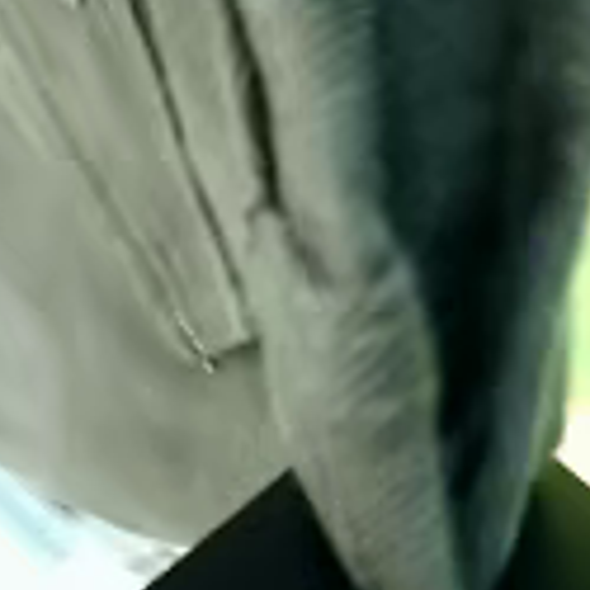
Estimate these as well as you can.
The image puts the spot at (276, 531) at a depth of 0.119 m.
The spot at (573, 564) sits 0.110 m from the camera.
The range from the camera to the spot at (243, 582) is 0.107 m.
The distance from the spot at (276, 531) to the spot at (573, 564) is 0.032 m.
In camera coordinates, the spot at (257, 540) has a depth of 0.116 m.
